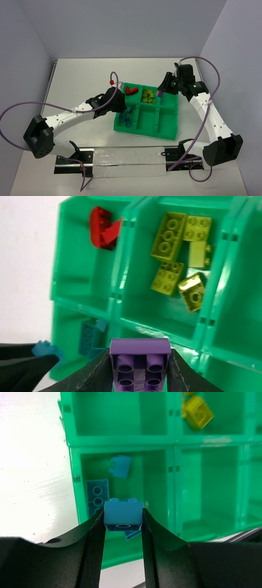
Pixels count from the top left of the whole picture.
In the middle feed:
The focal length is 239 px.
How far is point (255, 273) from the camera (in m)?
0.300
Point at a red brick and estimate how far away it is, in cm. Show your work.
Pixel: (101, 228)
Opposite edges: (99, 207), (101, 248)
Size in the image = sqrt((101 - 99)^2 + (248 - 207)^2) = 41 px
Real size ≈ 6.1 cm
Depth = focal length * real size / size in the image = 239 * 6.1 / 41 = 35.6 cm
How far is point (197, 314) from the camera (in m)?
0.337
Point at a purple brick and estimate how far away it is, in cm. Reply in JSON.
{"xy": [139, 371], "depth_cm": 13.8}
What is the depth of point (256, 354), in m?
0.261
